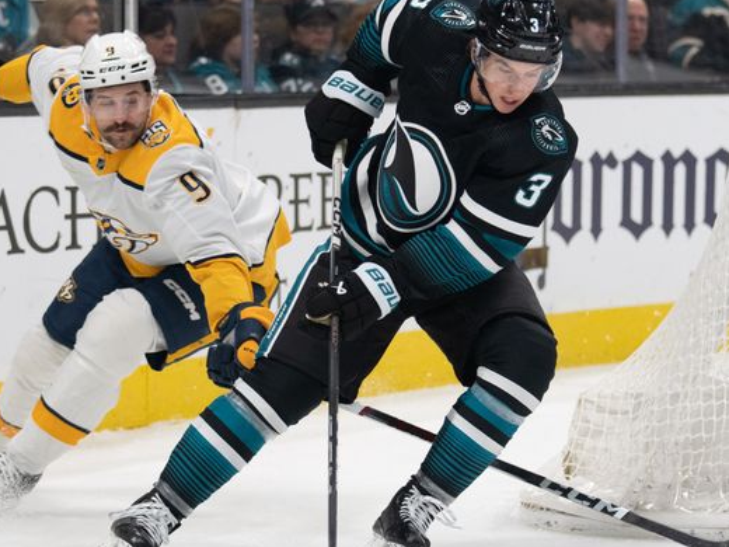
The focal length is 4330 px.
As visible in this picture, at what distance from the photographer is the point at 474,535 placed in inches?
325

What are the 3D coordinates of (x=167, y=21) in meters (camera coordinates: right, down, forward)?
(-0.52, -0.66, 11.33)

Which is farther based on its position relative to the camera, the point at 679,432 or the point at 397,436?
the point at 397,436

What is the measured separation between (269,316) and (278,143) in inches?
152

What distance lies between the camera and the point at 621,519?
7.76m

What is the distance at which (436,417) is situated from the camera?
11218 mm

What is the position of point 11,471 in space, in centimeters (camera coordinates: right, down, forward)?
(-68, 38, 835)

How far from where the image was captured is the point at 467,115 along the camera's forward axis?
7351 mm

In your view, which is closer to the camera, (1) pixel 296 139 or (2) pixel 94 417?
(2) pixel 94 417

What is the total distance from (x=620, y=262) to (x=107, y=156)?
207 inches

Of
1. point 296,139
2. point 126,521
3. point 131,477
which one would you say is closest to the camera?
point 126,521

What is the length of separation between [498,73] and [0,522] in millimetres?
1660

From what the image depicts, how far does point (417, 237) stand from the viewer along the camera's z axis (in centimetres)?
737

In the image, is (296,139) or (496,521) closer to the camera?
(496,521)

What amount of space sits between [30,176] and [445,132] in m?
2.89

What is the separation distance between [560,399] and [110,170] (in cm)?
383

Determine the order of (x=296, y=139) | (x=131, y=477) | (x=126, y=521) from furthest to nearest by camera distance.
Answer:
(x=296, y=139) → (x=131, y=477) → (x=126, y=521)

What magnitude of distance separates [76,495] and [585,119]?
4.12 m

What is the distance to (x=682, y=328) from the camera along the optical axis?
8545mm

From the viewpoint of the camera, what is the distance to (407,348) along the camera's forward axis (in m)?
12.0

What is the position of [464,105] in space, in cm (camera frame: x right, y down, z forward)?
(17, -29, 736)

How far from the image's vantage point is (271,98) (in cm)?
1129

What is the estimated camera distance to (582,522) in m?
8.30
